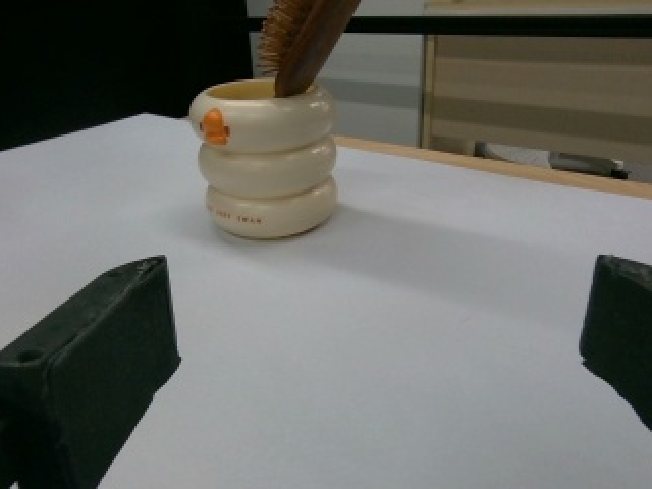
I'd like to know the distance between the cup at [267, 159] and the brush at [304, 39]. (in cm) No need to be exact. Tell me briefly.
~8 cm
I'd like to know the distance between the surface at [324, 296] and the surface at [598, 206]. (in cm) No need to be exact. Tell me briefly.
~24 cm
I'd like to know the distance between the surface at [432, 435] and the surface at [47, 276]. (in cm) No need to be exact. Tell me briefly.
~27 cm
